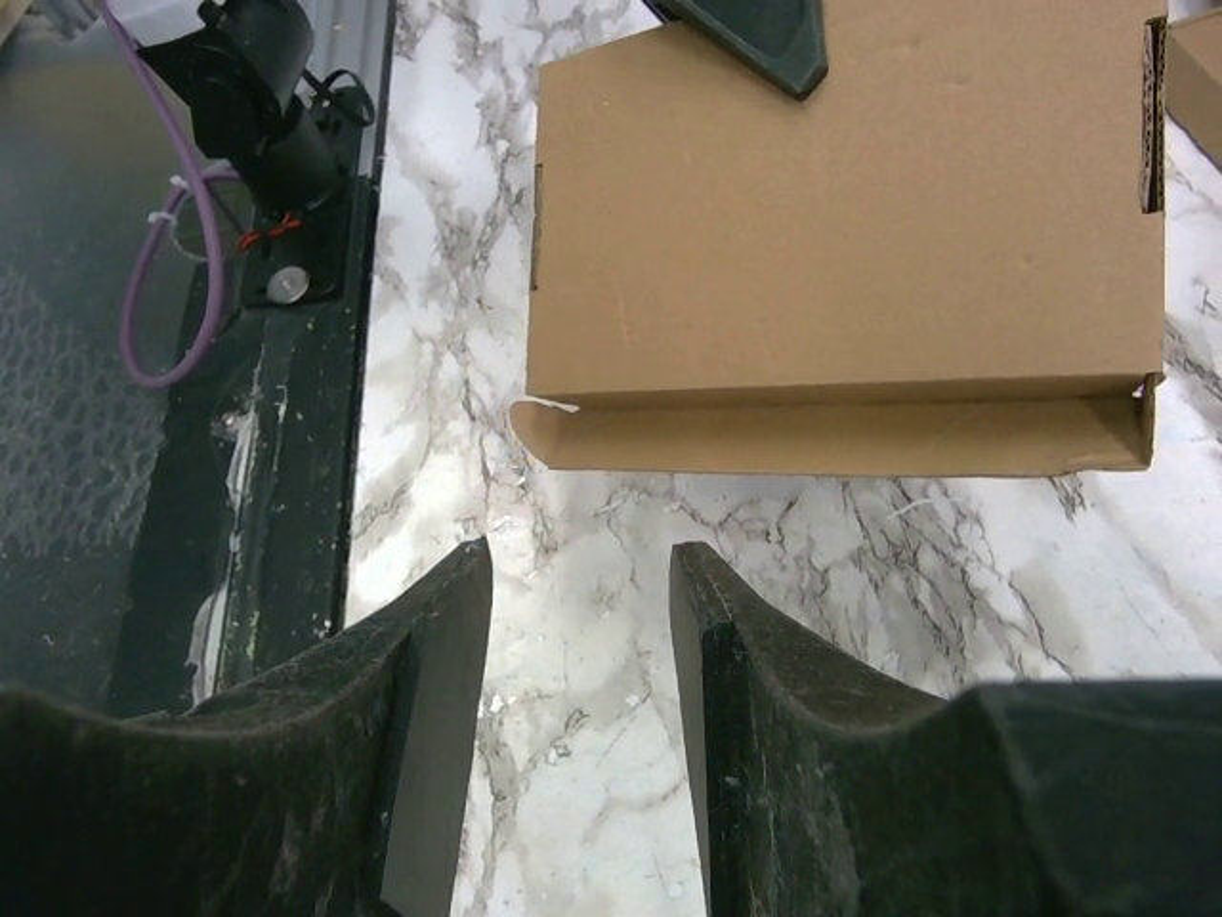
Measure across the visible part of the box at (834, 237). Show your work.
True span ≈ 19.7 cm
Endpoints: (535, 237), (1161, 237)
Span in pixels = 1161 − 535 = 626 px
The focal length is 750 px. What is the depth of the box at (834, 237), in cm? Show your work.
Distance from the camera = focal length × true span ÷ span in pixels = 750 × 19.7 ÷ 626 = 23.6 cm
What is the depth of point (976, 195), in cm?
20.6
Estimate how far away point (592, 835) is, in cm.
33.9
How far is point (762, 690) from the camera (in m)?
0.077
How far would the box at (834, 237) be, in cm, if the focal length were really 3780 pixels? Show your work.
Distance from the camera = focal length × true span ÷ span in pixels = 3780 × 19.7 ÷ 626 = 119.0 cm
